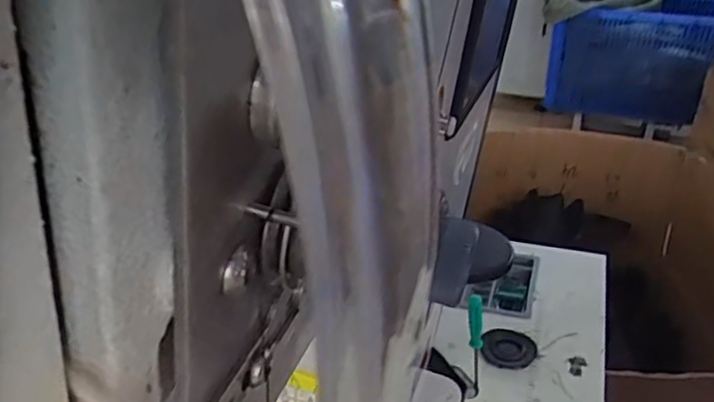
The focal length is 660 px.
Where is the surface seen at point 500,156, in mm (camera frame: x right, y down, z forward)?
(299, -92, 1378)

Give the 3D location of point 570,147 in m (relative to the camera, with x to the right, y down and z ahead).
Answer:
(0.441, -0.110, 1.369)

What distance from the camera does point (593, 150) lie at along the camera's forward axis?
1.35 meters

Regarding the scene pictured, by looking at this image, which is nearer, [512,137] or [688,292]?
[688,292]

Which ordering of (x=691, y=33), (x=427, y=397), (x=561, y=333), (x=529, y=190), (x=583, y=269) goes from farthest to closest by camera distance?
1. (x=691, y=33)
2. (x=529, y=190)
3. (x=583, y=269)
4. (x=561, y=333)
5. (x=427, y=397)

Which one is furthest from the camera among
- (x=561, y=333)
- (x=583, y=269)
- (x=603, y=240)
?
(x=603, y=240)

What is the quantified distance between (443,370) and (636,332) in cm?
78.2

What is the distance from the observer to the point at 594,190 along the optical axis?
1369mm

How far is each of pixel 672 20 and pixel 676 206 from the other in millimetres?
1299

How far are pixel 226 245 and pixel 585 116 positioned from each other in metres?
2.80

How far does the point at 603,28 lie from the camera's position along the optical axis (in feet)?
8.22

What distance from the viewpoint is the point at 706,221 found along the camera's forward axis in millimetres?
1265

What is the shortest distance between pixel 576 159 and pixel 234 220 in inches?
53.98

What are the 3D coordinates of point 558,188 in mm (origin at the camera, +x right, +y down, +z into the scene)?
(444, -27, 1462)

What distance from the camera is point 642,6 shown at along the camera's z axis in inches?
102.45

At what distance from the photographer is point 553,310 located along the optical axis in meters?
0.66

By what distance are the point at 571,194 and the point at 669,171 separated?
201mm

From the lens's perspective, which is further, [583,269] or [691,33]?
[691,33]

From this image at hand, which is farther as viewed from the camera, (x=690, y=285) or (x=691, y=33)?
(x=691, y=33)

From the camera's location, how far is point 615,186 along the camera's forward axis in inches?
54.22

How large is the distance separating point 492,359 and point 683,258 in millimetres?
815

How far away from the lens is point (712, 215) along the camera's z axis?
126.3 centimetres

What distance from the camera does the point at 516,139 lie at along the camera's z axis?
1.38 m
